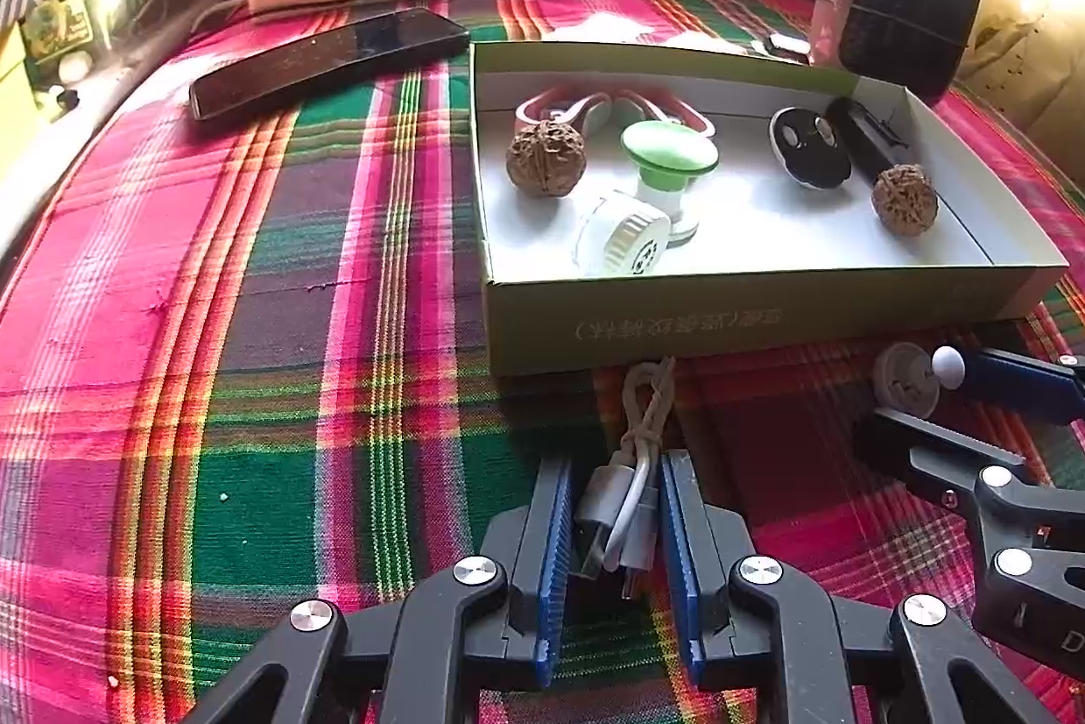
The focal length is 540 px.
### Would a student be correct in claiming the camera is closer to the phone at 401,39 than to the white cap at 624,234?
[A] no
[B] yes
[A] no

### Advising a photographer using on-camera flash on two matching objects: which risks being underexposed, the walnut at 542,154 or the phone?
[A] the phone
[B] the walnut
[A] the phone

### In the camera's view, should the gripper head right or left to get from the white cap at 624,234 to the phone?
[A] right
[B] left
[B] left

